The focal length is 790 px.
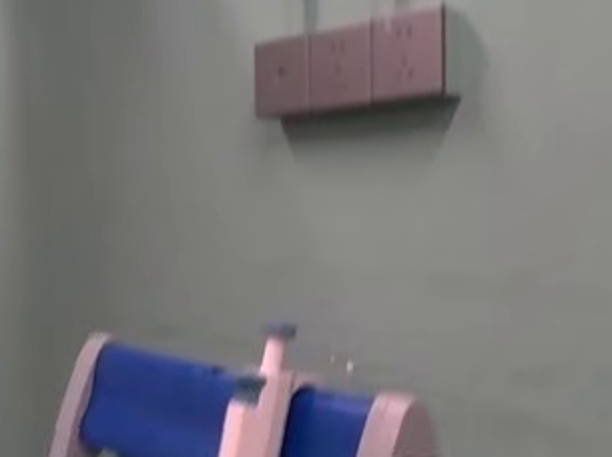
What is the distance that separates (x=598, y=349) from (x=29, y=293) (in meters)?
1.008

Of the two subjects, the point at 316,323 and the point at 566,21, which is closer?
the point at 566,21

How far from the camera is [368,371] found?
865 millimetres

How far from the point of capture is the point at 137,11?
1.159 m

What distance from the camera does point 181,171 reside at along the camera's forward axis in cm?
109.0

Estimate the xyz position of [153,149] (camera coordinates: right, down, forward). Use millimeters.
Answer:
(-210, -109, 1133)

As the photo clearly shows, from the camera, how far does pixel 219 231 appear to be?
40.73 inches

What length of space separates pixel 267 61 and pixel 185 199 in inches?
9.88

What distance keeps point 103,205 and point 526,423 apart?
740mm

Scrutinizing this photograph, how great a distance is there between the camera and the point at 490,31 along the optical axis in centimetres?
76.7

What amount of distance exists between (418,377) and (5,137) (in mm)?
935

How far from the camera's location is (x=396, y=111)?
0.843 m

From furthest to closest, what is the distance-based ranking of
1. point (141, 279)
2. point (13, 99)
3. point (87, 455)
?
point (13, 99) > point (141, 279) > point (87, 455)

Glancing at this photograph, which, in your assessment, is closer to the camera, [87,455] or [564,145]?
[87,455]

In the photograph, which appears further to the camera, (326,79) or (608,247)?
(326,79)

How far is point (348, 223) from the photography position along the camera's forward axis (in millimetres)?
888

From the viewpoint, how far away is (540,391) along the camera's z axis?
722 millimetres

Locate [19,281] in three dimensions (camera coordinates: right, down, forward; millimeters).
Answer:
(-492, 94, 1399)

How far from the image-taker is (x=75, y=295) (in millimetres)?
1278

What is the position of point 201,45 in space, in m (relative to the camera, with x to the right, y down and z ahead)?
(-0.133, -0.238, 1.060)

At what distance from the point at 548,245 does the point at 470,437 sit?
211mm

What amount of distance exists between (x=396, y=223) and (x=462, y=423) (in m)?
0.221

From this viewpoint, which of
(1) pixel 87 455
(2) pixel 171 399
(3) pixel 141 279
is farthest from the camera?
(3) pixel 141 279
